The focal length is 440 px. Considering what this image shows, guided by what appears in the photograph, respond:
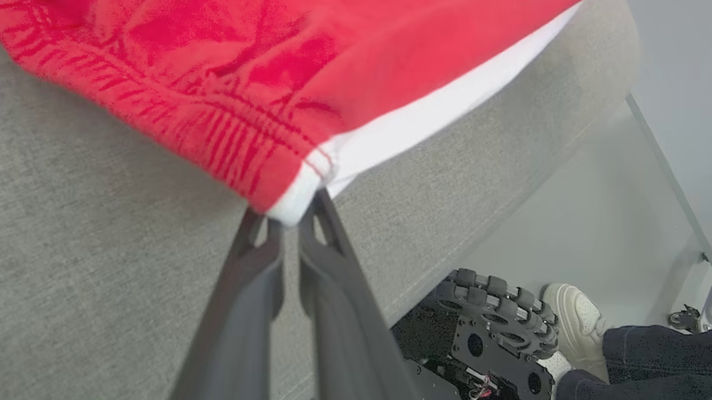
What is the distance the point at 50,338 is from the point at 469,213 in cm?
21.7

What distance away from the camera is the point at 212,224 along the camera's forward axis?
0.17 metres

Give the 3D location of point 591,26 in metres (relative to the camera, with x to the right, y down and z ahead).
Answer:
(0.212, -0.158, 0.401)

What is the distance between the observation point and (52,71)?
0.398 feet

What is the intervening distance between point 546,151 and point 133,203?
11.00 inches

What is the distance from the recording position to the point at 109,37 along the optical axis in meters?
0.14

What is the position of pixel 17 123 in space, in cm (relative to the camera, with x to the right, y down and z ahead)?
(-11.5, -2.5, 13.1)

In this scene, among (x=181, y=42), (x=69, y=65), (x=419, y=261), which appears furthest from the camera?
(x=419, y=261)

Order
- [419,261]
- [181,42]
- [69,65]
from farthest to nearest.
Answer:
[419,261]
[181,42]
[69,65]

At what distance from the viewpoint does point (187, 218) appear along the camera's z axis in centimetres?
16.2

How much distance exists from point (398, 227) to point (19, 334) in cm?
17.0

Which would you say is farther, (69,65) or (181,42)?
(181,42)

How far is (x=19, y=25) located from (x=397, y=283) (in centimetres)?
19.6

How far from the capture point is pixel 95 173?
144 mm

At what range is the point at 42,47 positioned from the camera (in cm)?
12.4

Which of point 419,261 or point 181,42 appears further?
point 419,261

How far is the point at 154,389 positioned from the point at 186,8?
139 mm

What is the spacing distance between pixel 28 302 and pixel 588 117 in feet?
1.28

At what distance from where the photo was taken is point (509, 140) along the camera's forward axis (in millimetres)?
299

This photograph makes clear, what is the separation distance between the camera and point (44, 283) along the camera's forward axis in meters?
0.13

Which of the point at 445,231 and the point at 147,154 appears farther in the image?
the point at 445,231

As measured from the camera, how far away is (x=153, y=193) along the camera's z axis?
0.16 m

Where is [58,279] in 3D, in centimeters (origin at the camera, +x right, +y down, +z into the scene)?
(-9.9, 2.7, 13.5)
